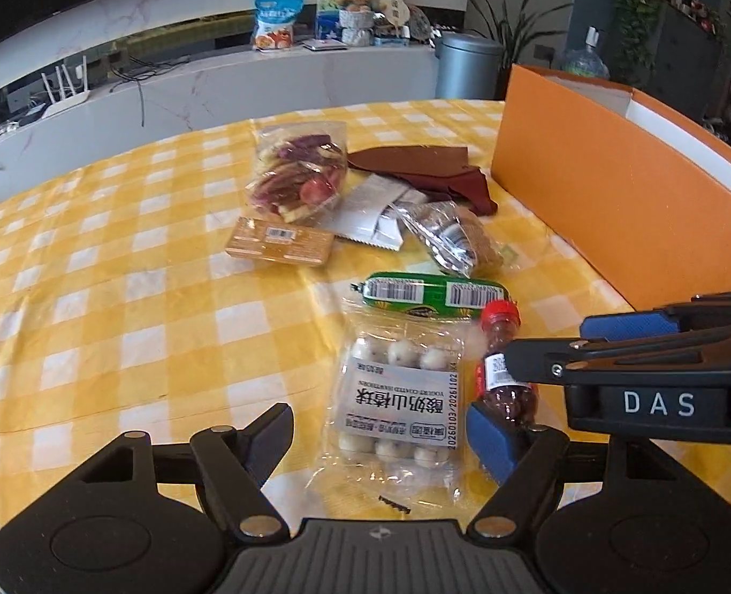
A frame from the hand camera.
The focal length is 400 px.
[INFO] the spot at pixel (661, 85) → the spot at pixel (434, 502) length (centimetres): 295.0
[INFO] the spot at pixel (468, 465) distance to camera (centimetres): 16.4
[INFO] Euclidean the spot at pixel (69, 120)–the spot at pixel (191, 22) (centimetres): 59.9
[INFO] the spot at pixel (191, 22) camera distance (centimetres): 118.4
